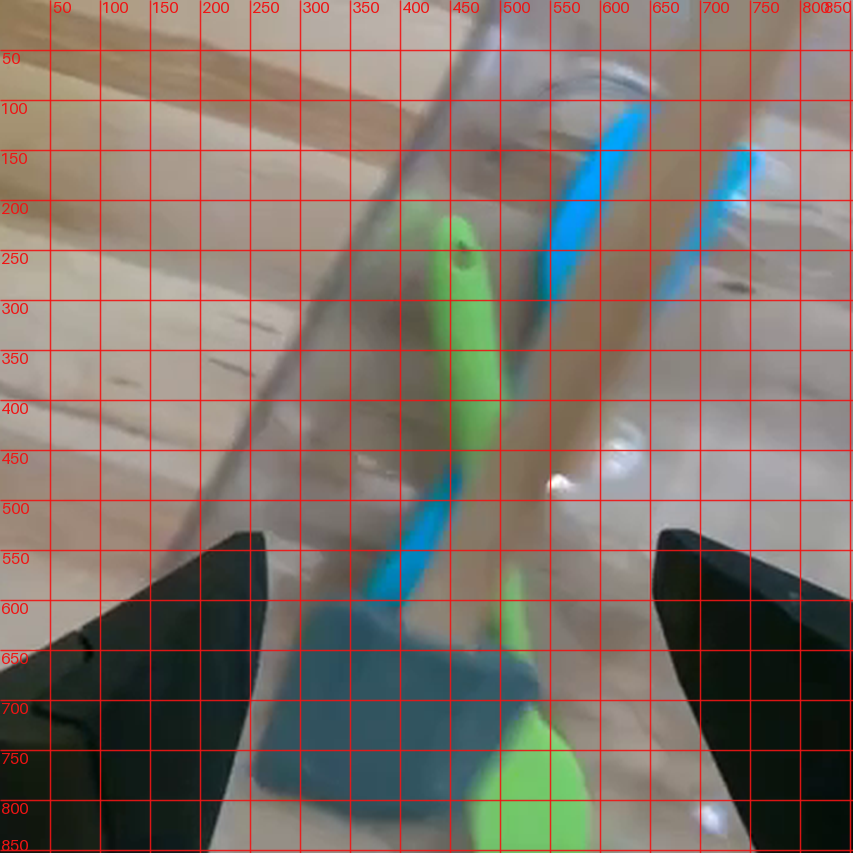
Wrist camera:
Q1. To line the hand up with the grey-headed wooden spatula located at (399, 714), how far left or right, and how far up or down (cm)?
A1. 1.1 cm left, then 7.8 cm down

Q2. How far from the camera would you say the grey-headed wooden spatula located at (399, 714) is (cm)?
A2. 19.1 cm

